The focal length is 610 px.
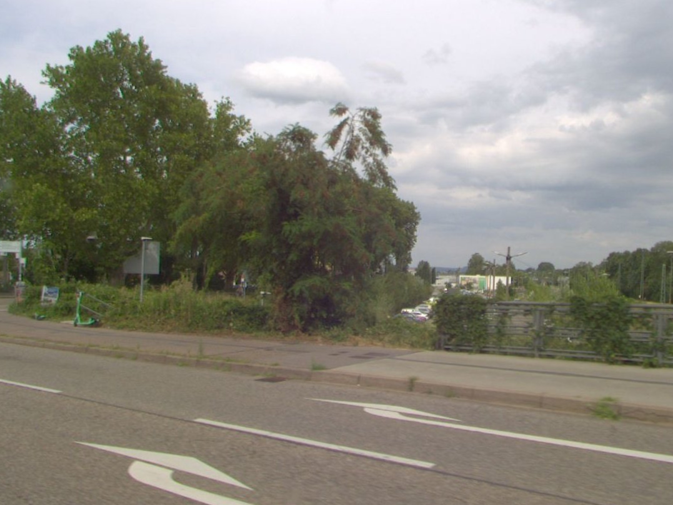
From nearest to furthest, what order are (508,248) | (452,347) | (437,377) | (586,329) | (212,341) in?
(437,377)
(586,329)
(452,347)
(212,341)
(508,248)

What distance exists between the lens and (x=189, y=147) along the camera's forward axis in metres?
50.5

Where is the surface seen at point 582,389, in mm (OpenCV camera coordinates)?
(3444, 1844, 8274)

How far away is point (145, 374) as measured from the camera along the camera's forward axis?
435 inches

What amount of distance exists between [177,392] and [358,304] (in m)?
7.32

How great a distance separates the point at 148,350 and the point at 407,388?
682cm

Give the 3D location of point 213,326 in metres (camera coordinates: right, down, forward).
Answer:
(-3.56, 2.09, 18.16)

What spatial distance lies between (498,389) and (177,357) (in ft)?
22.9

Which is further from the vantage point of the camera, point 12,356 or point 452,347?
point 12,356

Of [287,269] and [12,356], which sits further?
[287,269]

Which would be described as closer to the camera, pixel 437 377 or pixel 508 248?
pixel 437 377

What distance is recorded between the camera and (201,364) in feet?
39.9

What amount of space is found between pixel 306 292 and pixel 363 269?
1.60 meters

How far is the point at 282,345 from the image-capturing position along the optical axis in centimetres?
1443

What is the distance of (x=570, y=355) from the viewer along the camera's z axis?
12760 mm

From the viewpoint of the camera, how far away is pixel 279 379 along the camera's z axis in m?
10.6

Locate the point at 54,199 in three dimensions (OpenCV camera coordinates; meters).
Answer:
(-19.84, -3.58, 45.45)

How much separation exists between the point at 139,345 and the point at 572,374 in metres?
9.04

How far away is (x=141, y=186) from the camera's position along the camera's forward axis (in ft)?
157

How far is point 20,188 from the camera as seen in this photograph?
47.1 meters

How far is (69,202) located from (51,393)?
46.6 metres

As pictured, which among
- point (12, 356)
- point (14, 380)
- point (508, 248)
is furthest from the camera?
point (508, 248)

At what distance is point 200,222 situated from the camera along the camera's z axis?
17.5m
